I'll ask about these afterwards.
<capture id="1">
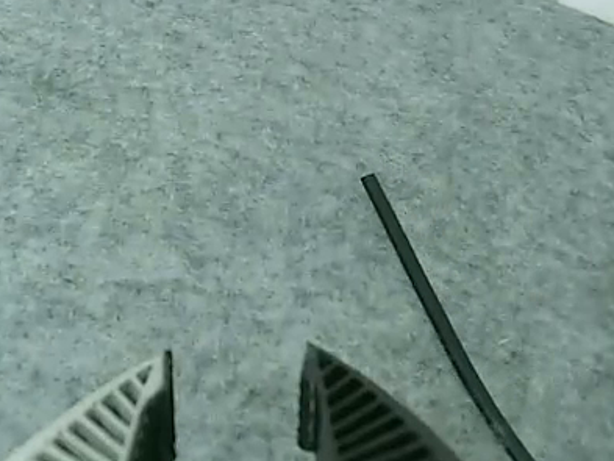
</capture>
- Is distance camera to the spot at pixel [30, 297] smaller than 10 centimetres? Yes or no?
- No.
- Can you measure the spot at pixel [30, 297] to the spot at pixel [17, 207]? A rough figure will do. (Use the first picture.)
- 3 centimetres.
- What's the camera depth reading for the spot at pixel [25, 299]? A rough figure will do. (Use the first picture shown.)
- 22 centimetres.
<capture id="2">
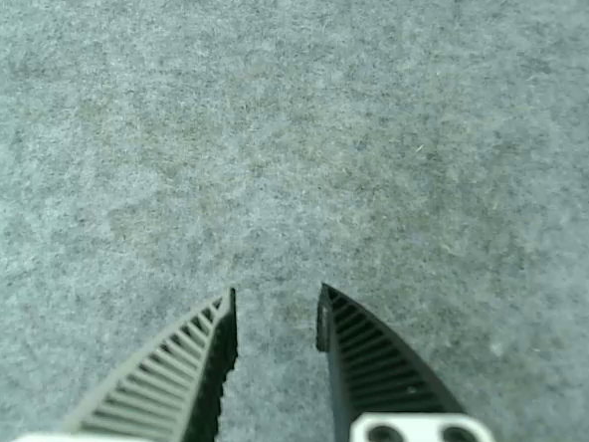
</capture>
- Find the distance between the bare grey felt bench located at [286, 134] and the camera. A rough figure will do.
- 19 centimetres.
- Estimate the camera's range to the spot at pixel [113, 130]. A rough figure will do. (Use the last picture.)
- 19 centimetres.
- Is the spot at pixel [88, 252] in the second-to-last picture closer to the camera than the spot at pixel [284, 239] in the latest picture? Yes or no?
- No.
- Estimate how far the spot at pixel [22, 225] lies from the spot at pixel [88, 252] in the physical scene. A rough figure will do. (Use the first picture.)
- 2 centimetres.
